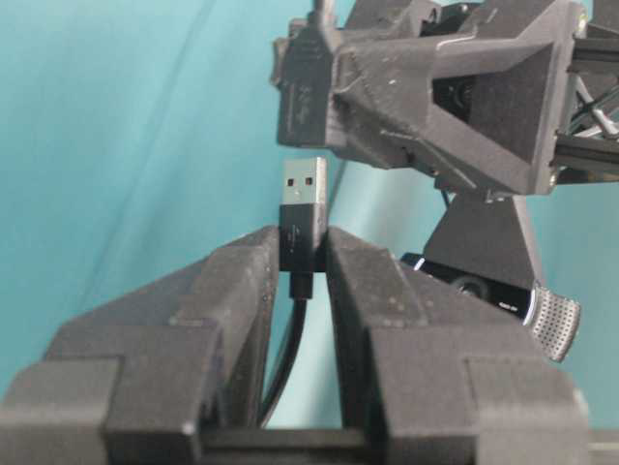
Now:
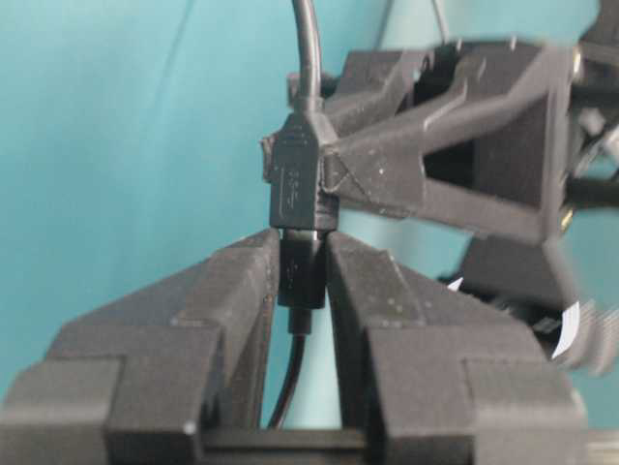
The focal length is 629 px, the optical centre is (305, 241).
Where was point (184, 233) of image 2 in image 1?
[141, 207]
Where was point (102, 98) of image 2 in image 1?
[79, 60]
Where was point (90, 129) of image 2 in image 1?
[64, 89]
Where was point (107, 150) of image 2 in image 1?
[78, 113]
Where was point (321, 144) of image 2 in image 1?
moved
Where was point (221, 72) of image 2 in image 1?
[198, 52]
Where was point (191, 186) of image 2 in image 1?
[155, 161]
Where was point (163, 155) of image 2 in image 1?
[132, 126]
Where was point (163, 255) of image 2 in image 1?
[119, 226]
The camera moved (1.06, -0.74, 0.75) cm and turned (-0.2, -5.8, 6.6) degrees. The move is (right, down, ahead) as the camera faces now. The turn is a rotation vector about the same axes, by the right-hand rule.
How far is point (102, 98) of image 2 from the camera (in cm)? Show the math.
Same point in image 1: (79, 60)
Lens distortion: small
Corrected for the turn = (79, 60) rotated by (0.2, 5.8, -6.6) degrees = (130, 86)
Disparity in x = 130 - 102 = 28 px
Pixels from centre = 130 - 305 = -175 px
Depth = (focal length * move right - pixels from centre * move ahead) / disparity = (629 * 1.06 - (-175) * 0.75) / 28 = (666.74 - (-131.25)) / 28 = 797.99 / 28 = 28.5 cm
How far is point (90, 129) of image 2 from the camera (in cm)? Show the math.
Same point in image 1: (64, 89)
Lens distortion: small
Corrected for the turn = (64, 89) rotated by (0.2, 5.8, -6.6) degrees = (119, 116)
Disparity in x = 119 - 90 = 29 px
Pixels from centre = 119 - 305 = -186 px
Depth = (focal length * move right - pixels from centre * move ahead) / disparity = (629 * 1.06 - (-186) * 0.75) / 29 = (666.74 - (-139.5)) / 29 = 806.24 / 29 = 27.8 cm
